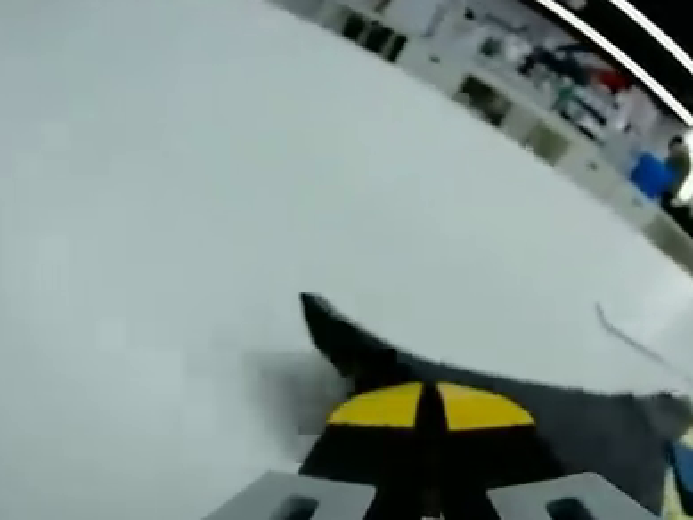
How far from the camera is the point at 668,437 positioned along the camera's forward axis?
231 millimetres

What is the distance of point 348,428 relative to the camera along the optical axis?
3.44 inches

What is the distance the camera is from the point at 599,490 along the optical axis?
0.049 m

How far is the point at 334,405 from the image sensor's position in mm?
176

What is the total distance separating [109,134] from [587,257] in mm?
588

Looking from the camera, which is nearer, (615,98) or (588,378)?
(588,378)

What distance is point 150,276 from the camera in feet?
0.598

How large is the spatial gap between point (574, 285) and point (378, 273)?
272 millimetres

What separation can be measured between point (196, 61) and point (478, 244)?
39.3cm

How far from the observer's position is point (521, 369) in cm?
24.5

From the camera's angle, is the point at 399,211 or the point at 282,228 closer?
the point at 282,228

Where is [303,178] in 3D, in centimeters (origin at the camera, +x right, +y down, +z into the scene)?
(-3.7, -6.6, 31.0)

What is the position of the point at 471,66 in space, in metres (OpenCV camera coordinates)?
(0.665, -1.086, 1.840)

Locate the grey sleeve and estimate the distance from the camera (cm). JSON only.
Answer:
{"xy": [590, 422], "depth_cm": 22.4}

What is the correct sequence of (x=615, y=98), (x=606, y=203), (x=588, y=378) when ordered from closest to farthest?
(x=588, y=378) < (x=606, y=203) < (x=615, y=98)

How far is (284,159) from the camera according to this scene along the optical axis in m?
0.317

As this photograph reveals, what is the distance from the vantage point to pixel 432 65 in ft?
5.972

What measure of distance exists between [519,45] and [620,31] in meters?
1.749
